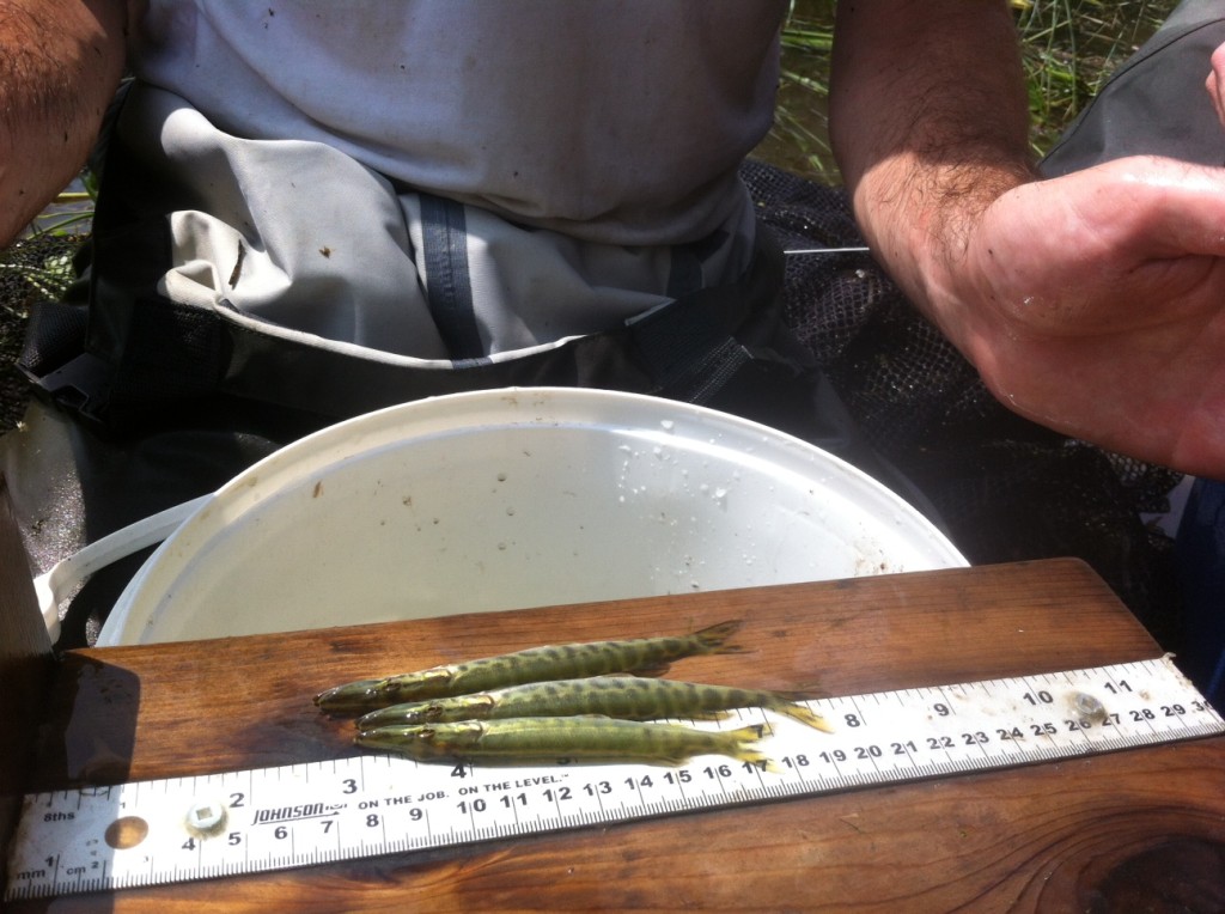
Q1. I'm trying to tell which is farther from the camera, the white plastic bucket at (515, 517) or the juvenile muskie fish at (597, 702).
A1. the white plastic bucket

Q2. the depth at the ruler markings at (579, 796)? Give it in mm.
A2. around 356mm

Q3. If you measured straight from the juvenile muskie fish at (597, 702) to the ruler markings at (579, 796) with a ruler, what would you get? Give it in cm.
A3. around 3.2cm

